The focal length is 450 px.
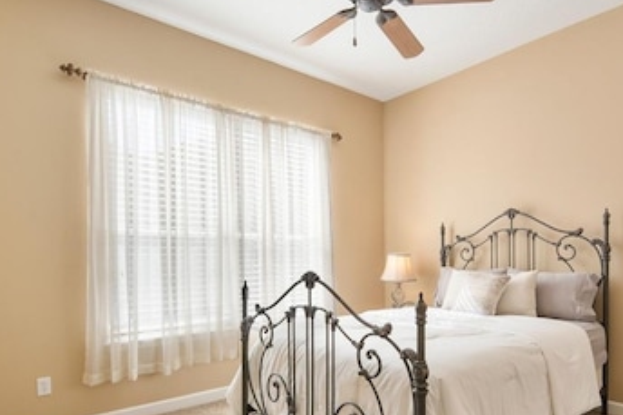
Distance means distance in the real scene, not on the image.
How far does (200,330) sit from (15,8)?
238 centimetres

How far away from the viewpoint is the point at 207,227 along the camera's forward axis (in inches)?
149

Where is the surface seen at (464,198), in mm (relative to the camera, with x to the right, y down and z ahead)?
(1487, -73, 4178)

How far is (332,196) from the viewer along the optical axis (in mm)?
4581

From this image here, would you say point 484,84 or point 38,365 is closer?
point 38,365

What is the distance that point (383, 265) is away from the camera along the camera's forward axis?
196 inches

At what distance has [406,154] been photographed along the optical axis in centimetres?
487

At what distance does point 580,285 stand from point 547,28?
206 centimetres

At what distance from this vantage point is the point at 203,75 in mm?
3992

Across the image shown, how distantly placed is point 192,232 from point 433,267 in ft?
7.60

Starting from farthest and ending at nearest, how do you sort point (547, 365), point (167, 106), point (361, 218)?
point (361, 218) → point (167, 106) → point (547, 365)

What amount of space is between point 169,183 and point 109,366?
1361 mm

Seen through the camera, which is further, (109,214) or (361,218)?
(361,218)

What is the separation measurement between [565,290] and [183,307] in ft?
9.39

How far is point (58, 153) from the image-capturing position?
3333mm

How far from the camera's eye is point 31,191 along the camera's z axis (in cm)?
322

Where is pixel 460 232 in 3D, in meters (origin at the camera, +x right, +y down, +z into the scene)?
(1.47, 0.26, 4.19)

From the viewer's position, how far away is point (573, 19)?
11.1ft

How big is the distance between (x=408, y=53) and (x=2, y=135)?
2531mm

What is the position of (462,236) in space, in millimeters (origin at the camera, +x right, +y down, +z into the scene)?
(1477, 289, 4164)

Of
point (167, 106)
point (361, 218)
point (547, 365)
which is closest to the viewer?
point (547, 365)

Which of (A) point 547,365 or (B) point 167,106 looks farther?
(B) point 167,106

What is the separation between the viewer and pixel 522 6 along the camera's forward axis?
328cm
